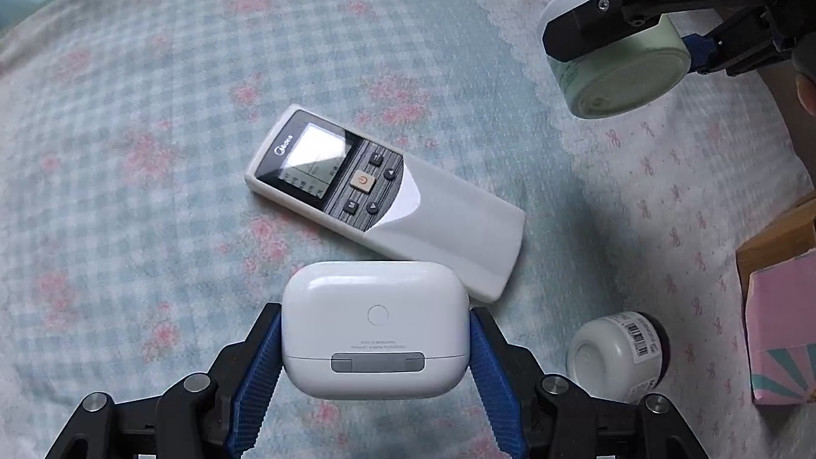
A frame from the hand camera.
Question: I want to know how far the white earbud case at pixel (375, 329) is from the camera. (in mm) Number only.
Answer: 99

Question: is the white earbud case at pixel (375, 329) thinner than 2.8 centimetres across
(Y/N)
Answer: N

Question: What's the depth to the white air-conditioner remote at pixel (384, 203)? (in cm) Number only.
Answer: 19.5

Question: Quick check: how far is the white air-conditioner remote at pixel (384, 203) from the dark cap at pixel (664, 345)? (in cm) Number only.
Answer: 18.0

